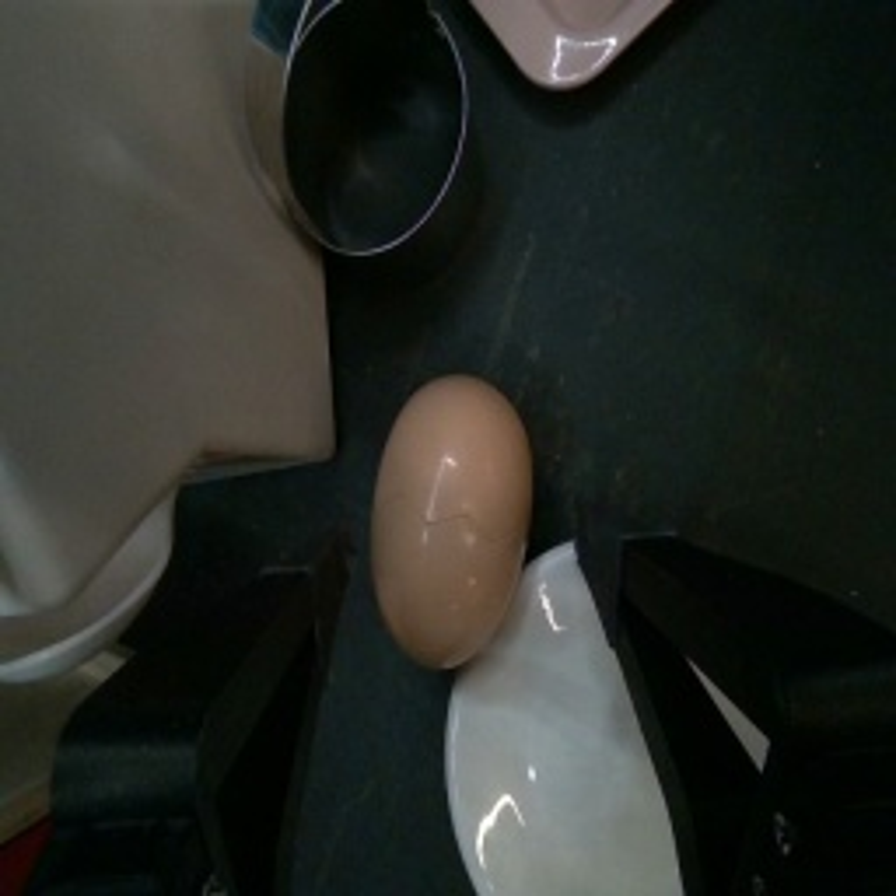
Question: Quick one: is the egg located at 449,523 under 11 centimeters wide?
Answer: Yes.

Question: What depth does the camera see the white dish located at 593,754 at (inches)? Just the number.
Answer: 6.4

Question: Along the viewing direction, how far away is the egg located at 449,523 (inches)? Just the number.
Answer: 5.8

